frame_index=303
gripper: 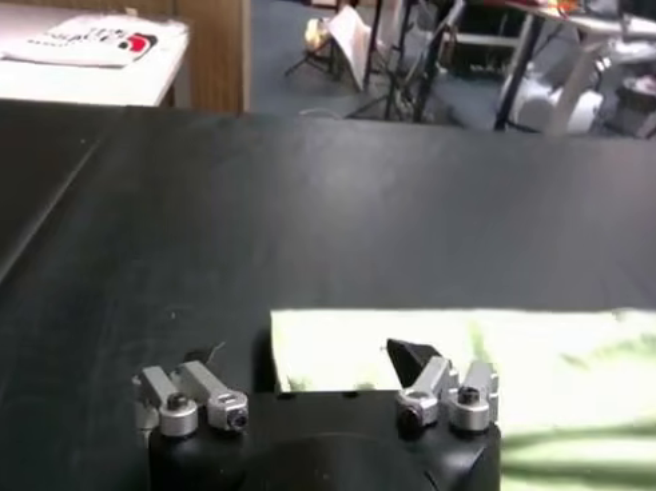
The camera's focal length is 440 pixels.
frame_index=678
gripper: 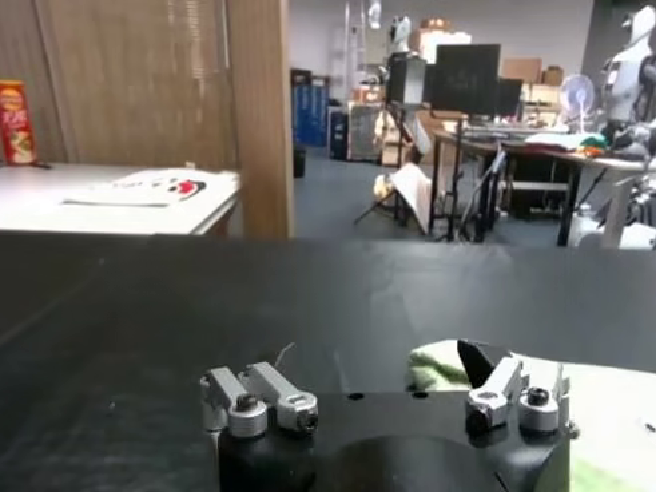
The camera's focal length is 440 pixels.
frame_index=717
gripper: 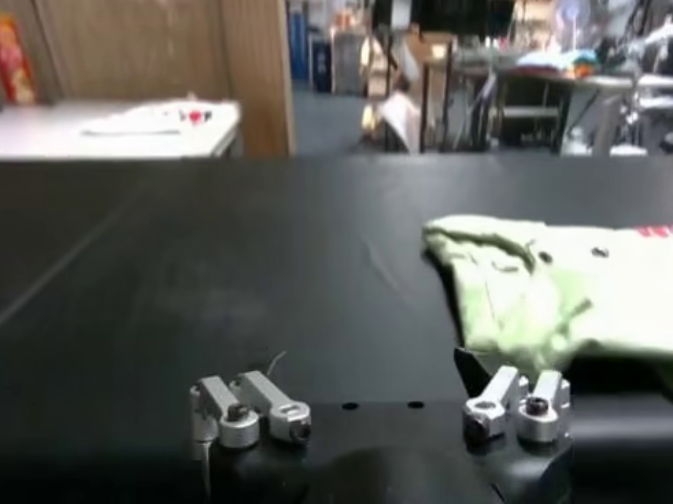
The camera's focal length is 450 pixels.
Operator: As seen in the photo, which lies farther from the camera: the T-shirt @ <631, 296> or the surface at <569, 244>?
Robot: surface at <569, 244>
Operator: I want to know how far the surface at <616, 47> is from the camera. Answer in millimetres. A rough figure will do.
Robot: 2463
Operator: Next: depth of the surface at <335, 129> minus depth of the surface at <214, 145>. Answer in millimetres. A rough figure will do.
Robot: 3582
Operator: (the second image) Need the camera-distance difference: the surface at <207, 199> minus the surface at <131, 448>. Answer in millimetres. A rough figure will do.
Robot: 641
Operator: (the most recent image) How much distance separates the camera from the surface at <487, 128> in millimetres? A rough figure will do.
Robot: 3659
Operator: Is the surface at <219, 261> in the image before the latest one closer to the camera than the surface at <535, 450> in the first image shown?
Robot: No.
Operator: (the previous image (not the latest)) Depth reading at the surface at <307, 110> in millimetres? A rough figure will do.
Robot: 7532
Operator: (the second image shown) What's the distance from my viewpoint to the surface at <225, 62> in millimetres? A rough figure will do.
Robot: 1361
